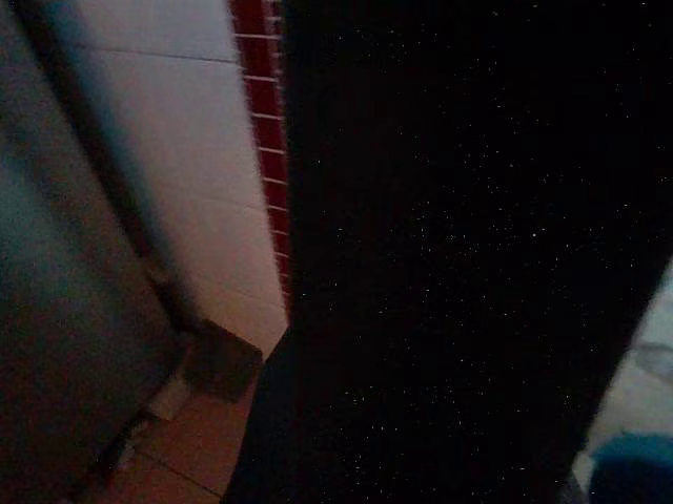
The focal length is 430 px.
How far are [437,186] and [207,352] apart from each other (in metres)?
1.001

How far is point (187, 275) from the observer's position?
0.905m

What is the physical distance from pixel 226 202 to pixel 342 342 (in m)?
0.644

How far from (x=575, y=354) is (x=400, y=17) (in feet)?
0.177

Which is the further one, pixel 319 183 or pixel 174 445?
pixel 174 445

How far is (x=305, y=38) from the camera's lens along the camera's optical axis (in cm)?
6.1

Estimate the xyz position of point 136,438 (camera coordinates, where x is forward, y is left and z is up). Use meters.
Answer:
(0.902, 0.426, -0.400)

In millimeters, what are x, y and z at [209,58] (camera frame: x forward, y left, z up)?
(522, 157, 236)

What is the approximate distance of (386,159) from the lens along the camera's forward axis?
0.061m

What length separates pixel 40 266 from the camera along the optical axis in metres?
0.627

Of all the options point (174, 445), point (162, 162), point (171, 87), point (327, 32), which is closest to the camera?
point (327, 32)

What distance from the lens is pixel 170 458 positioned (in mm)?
868

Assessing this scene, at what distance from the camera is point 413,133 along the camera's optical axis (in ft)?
0.200

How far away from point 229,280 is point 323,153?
2.621 feet

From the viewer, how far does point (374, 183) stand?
0.062m

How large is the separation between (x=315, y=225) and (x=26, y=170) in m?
0.674

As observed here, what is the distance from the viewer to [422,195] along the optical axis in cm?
6.2

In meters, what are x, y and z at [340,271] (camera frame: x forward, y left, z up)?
(0.064, 0.000, -0.003)

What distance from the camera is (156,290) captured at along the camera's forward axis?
89.4cm

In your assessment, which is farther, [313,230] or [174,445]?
[174,445]

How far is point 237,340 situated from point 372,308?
3.175 ft

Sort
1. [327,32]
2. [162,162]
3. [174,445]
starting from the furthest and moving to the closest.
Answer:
[174,445] → [162,162] → [327,32]

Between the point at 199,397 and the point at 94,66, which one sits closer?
the point at 94,66
